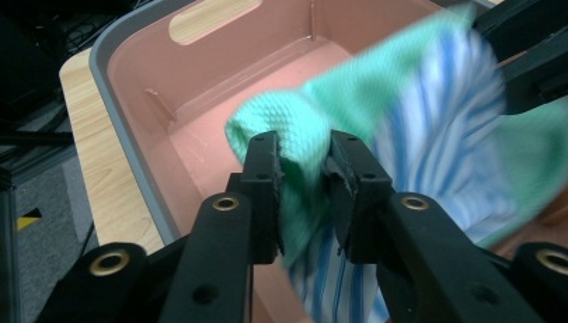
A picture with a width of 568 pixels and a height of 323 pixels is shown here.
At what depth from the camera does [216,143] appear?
0.805 ft

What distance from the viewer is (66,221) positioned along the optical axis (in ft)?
3.300

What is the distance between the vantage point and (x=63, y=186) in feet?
3.543

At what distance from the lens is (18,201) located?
1.076m

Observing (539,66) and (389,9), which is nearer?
(539,66)

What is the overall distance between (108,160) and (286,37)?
19.1 centimetres

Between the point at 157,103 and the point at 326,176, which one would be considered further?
the point at 157,103

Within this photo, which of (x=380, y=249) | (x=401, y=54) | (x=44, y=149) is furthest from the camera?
(x=44, y=149)

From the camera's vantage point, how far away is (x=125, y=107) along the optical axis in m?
0.181

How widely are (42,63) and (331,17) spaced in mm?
1314

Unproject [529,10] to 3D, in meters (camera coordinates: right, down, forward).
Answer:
(0.094, -0.058, 0.116)

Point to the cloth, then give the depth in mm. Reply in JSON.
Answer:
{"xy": [406, 134], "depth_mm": 106}

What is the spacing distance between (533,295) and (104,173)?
10.84 inches

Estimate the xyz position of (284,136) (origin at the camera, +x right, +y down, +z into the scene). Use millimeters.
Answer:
(0, -8, 105)

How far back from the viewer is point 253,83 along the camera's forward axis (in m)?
0.272

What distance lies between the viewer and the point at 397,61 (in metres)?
0.128

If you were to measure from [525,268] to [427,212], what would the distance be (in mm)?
20

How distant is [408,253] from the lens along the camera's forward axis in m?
0.061
